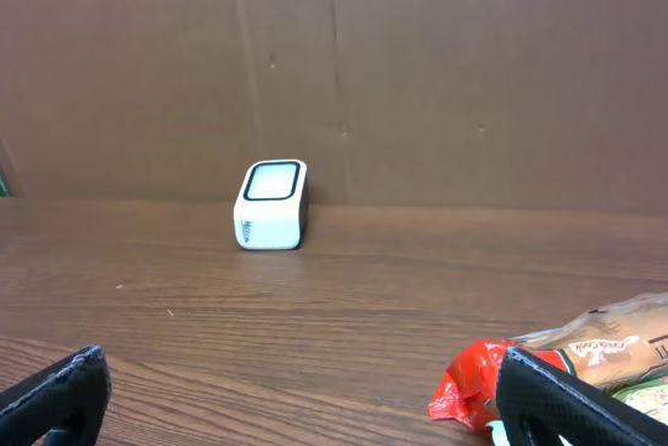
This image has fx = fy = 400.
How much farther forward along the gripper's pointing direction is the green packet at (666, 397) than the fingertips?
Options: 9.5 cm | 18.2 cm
9.5 cm
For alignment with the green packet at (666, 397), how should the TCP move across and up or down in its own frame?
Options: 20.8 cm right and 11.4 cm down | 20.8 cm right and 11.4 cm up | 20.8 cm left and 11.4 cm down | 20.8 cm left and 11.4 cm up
20.8 cm right and 11.4 cm down
